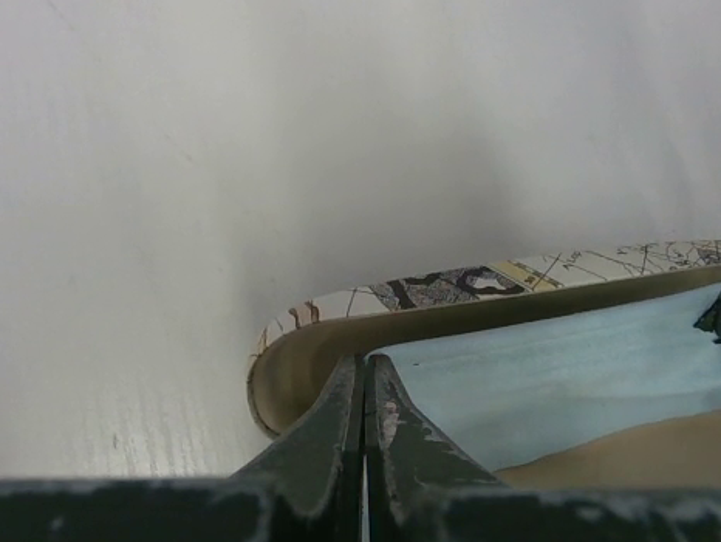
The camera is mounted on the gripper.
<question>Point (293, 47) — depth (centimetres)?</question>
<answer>20.9 cm</answer>
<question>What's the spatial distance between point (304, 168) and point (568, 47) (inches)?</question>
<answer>4.3 in</answer>
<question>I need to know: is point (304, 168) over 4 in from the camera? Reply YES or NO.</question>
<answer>YES</answer>
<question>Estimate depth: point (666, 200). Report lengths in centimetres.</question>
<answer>21.9 cm</answer>
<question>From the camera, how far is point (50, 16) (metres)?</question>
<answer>0.200 m</answer>
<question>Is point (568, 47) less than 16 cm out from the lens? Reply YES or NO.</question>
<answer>NO</answer>
